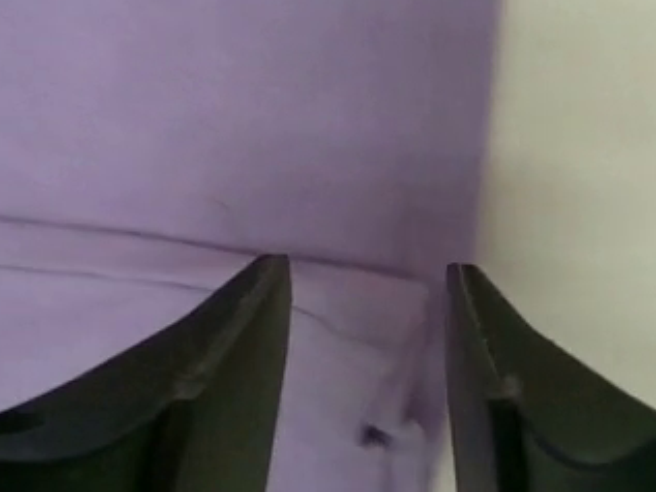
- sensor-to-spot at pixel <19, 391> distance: 255 mm
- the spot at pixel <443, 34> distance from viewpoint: 192 mm
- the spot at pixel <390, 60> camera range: 196 mm
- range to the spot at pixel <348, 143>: 207 mm
